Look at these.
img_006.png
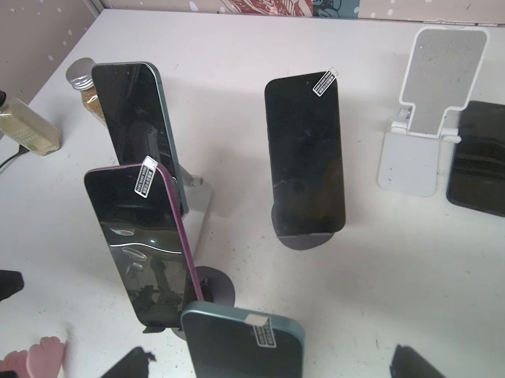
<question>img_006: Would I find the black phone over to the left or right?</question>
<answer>right</answer>
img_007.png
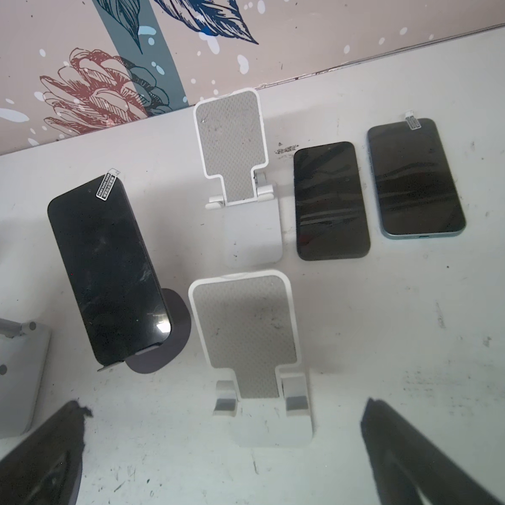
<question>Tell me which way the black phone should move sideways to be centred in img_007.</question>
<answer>left</answer>
